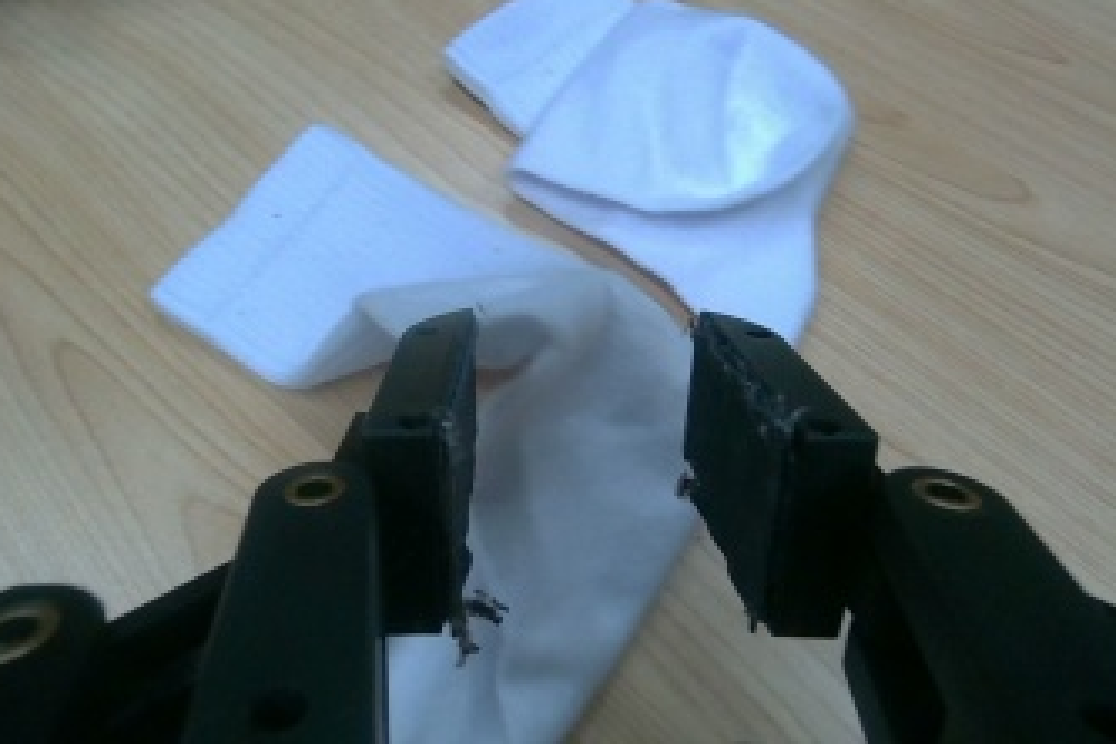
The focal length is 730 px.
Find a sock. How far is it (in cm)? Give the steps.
Location: (688, 132)
Endpoints: (453, 75), (822, 198)
Size in pixels = sqrt((822 - 453)**2 + (198 - 75)**2) = 389 px
True size ~ 11.5 cm
Depth = focal length * true size / size in pixels = 730 * 11.5 / 389 = 21.6 cm
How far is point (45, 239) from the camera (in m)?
0.204
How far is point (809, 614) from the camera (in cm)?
7.7
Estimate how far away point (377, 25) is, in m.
0.247
